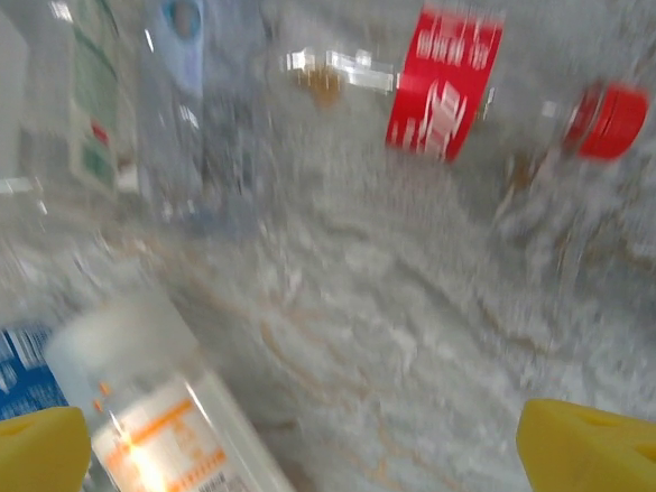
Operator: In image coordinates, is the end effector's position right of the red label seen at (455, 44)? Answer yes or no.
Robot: no
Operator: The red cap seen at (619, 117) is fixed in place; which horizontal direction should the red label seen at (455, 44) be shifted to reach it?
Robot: right
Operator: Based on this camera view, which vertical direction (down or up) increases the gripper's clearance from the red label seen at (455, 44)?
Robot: down
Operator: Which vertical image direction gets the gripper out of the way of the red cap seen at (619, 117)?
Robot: down
